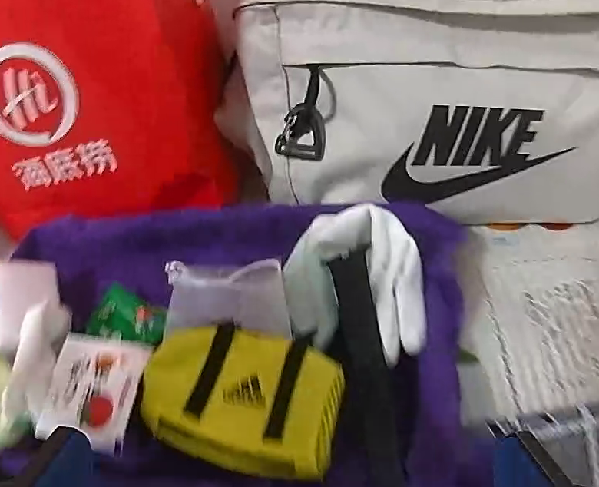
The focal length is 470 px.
Where along the depth axis is the spot at <143, 22>, counting from the camera in millimeters? Answer in JSON.

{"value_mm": 259}

For my depth test, please say which of the spot at <444, 225> and the purple towel located at <427, 405> is the farther object. Answer in JSON.

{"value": "spot at <444, 225>"}

How far into the scene is the black strap located at <375, 396>, counting from the camera in millimeters? Answer in JSON.

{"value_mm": 232}

Is the gap between the camera and the spot at <218, 285> smaller than 100 mm? Answer in JSON.

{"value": false}

Please tell me the depth of the spot at <65, 336> as seen from the camera. [millimeters] Answer in JSON.

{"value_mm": 284}

Give me the depth of the spot at <106, 41>. [millimeters] Answer in JSON.

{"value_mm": 265}

